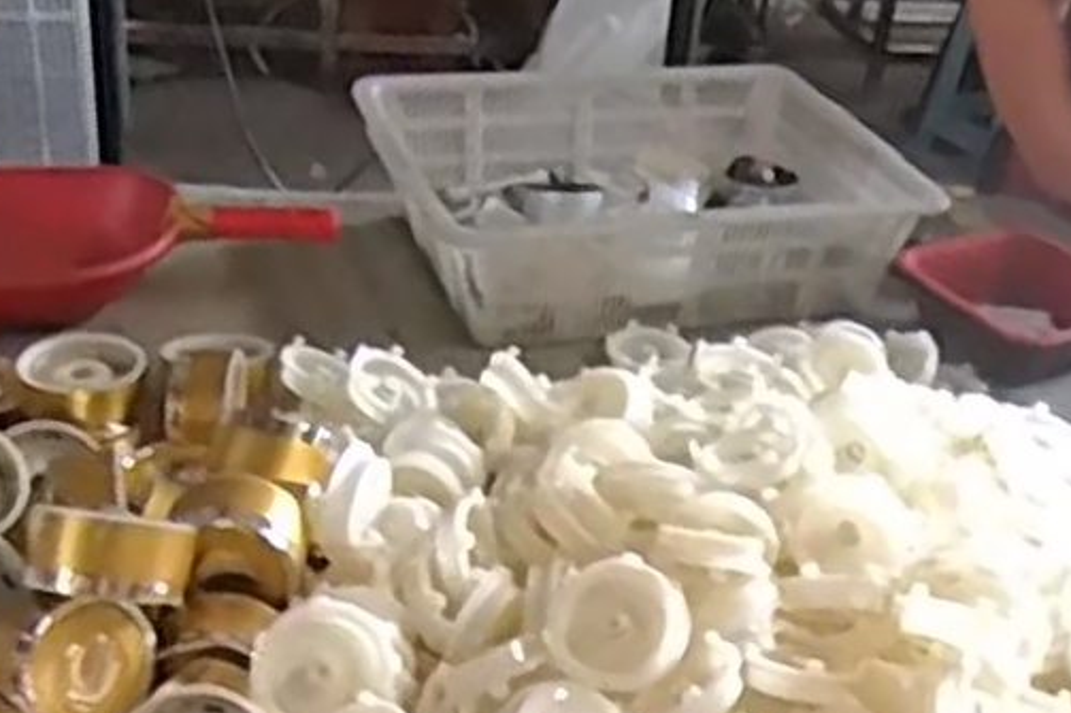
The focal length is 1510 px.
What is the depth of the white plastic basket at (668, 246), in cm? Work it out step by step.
Opposite edges: (404, 217), (951, 198)
Physical span ≈ 41.8 cm
Span in the image = sqrt((951 - 404)^2 + (217 - 198)^2) = 547 px
Distance = focal length * physical span / span in the image = 1510 * 41.8 / 547 = 115.4 cm
